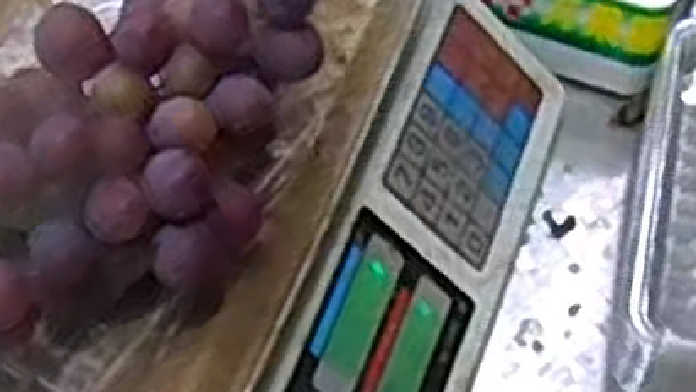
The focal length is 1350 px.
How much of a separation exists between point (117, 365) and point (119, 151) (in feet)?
0.28

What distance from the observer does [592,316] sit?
0.64 meters

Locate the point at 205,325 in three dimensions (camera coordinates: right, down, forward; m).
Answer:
(-0.055, 0.049, 0.515)

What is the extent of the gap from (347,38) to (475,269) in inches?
4.78

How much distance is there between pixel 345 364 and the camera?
550 millimetres

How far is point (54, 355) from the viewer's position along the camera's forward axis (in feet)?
1.66

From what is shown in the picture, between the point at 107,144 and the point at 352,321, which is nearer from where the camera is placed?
the point at 107,144

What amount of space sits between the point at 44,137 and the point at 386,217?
17.6 cm

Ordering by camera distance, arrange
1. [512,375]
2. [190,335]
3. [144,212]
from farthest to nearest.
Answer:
1. [512,375]
2. [190,335]
3. [144,212]

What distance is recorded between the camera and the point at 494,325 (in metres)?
0.62

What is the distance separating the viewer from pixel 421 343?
23.08 inches

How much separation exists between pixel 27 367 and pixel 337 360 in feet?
0.41

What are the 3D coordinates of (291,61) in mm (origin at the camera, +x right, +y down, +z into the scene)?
(-22, -51, 516)

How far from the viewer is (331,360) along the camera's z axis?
545 mm

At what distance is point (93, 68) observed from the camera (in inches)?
19.38

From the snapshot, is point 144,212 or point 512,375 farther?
point 512,375

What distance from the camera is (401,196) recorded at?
59.1cm

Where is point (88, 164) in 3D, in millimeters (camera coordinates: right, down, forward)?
(-89, -11, 461)

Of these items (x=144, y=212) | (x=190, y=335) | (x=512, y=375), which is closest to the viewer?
(x=144, y=212)

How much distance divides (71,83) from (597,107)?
0.32m

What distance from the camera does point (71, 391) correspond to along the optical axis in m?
0.50

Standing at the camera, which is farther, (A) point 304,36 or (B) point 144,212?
(A) point 304,36

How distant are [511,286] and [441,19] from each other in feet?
0.43
